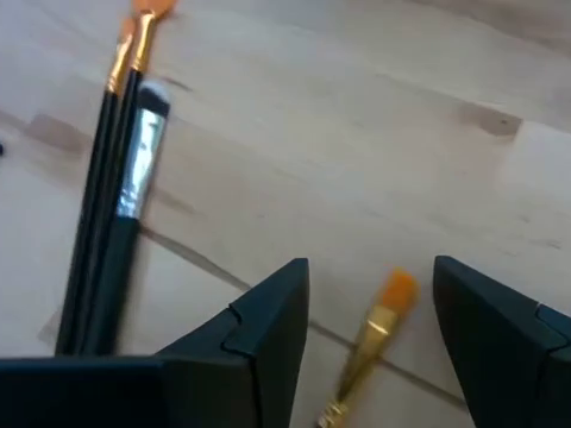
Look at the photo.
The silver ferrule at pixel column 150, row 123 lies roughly 10.1 cm from the fingertips.
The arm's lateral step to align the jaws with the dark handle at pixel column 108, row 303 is 8.4 cm left.
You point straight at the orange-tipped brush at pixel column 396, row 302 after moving 0.5 cm right and 0.7 cm down.
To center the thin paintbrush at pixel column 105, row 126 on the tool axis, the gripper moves 10.0 cm left and 3.4 cm up.
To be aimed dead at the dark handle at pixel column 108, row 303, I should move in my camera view down.
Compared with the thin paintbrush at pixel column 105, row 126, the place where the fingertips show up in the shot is lower.
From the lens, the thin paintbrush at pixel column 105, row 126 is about 14.5 cm away.
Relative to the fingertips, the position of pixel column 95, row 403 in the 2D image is lower.
